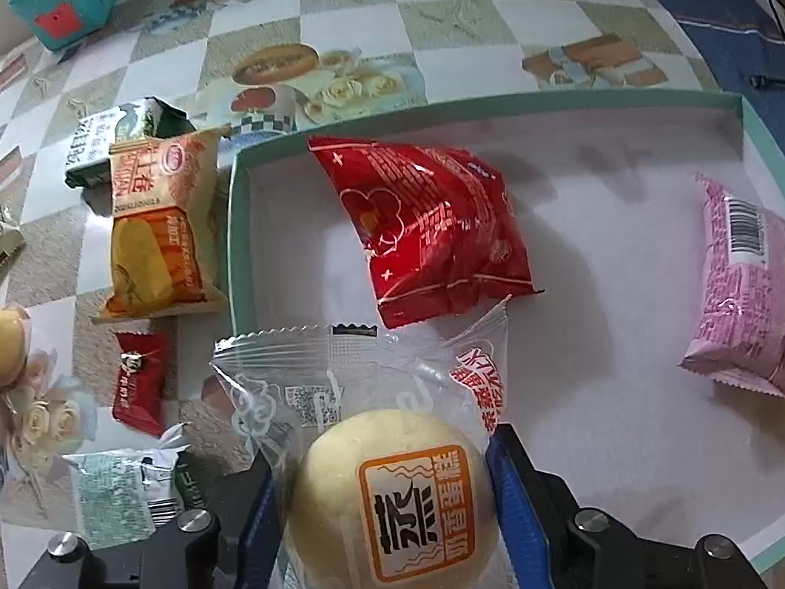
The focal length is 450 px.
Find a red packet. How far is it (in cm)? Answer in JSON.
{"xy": [434, 229], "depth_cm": 15.7}
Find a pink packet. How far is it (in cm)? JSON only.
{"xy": [741, 284], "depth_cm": 14.6}
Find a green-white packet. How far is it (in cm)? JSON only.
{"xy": [127, 495], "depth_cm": 14.1}
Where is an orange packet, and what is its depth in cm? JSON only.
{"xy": [160, 232], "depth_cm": 16.6}
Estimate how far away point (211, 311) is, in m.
0.180
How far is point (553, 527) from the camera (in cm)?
7.4
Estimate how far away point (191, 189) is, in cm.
17.7
